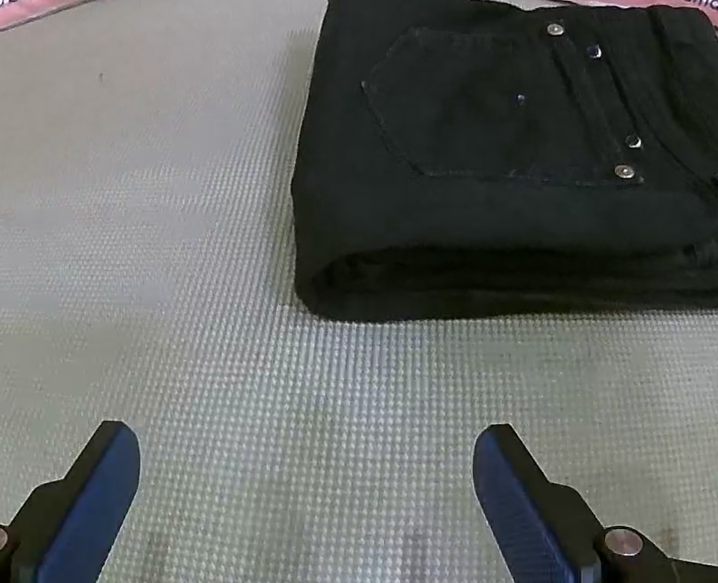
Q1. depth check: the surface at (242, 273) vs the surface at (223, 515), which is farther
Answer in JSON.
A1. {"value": "surface at (242, 273)"}

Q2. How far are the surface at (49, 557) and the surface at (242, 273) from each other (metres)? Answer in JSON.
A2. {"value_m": 0.177}

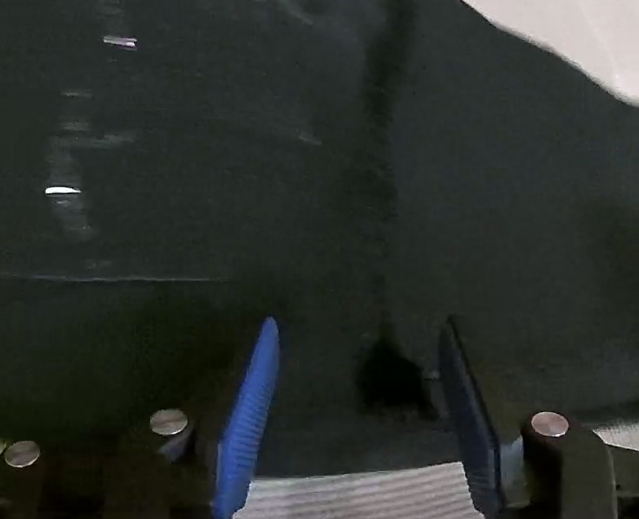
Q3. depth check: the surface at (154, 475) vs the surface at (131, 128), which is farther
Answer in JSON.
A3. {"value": "surface at (131, 128)"}

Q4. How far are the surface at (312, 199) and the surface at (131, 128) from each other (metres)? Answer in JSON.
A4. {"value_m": 0.070}

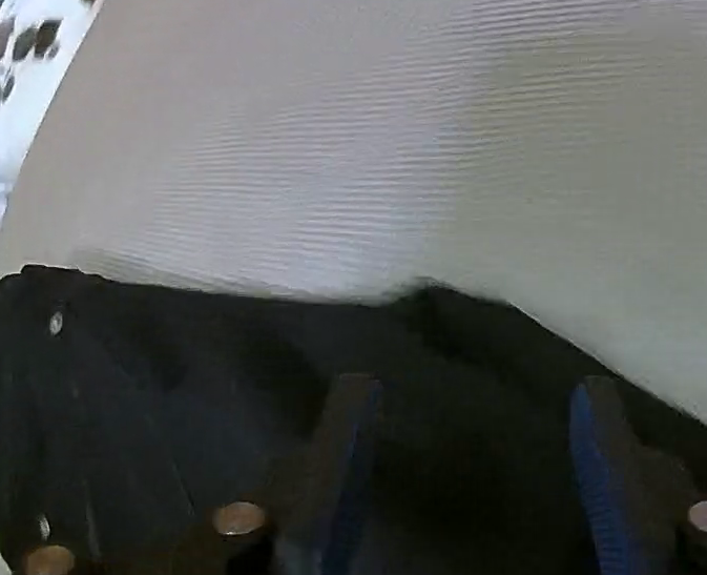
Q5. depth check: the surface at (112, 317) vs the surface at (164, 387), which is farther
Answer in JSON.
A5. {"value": "surface at (112, 317)"}

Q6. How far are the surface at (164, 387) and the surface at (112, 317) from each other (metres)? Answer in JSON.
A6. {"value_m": 0.056}

